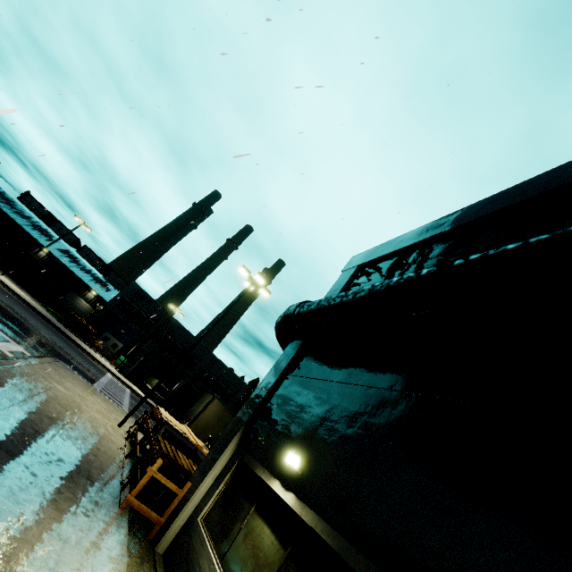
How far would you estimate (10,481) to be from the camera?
480 cm

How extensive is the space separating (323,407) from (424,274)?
3564 millimetres

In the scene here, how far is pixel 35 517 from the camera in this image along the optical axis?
4504mm

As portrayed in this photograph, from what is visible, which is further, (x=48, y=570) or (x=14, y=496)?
(x=14, y=496)

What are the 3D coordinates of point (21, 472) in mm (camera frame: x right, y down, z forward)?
(-4819, 3400, 5219)

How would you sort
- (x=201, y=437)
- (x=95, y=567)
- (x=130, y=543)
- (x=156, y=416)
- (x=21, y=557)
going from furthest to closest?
(x=201, y=437)
(x=156, y=416)
(x=130, y=543)
(x=95, y=567)
(x=21, y=557)

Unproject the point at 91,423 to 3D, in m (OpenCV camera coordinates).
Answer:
(-7.15, 5.05, 10.52)

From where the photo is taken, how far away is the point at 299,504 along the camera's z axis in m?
4.81

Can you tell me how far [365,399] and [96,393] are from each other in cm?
1559

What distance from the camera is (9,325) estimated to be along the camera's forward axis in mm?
15508

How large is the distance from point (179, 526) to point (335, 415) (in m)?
4.76

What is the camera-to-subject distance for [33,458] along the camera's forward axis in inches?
231

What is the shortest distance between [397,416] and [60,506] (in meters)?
6.24

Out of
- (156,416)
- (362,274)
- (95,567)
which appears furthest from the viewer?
(156,416)

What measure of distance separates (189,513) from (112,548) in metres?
1.98

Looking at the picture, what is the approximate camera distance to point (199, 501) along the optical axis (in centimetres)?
704

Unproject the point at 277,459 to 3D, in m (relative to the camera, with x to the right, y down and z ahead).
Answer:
(-0.18, 3.72, 6.11)

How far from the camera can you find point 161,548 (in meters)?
6.52

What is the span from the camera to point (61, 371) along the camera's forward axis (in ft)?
45.5

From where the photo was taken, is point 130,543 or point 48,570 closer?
point 48,570

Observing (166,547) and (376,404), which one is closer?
(376,404)

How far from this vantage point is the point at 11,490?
183 inches

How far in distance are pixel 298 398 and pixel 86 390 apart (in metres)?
12.7
